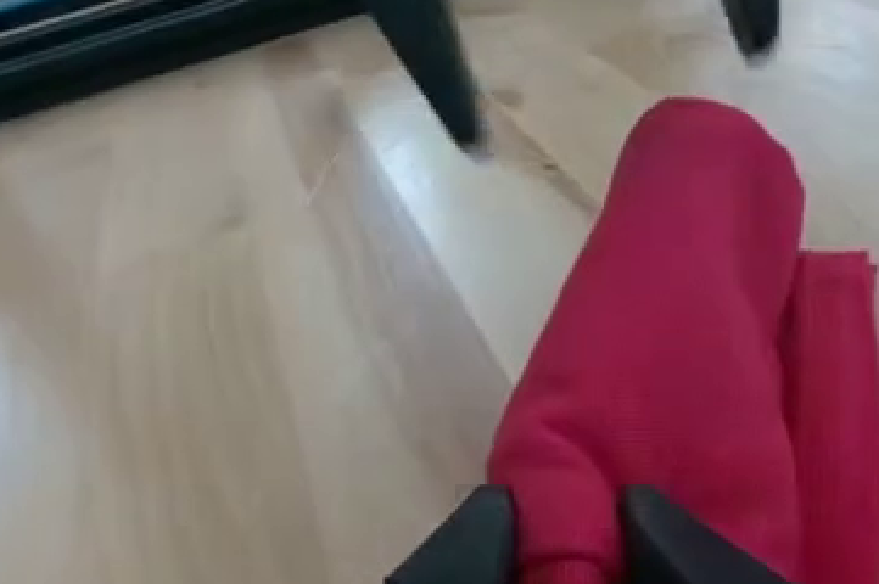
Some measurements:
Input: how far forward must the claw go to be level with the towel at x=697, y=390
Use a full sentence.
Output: The towel at x=697, y=390 lies ahead of the gripper tips, along the gripper axis, by 0.01 metres.
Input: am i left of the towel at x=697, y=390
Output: yes
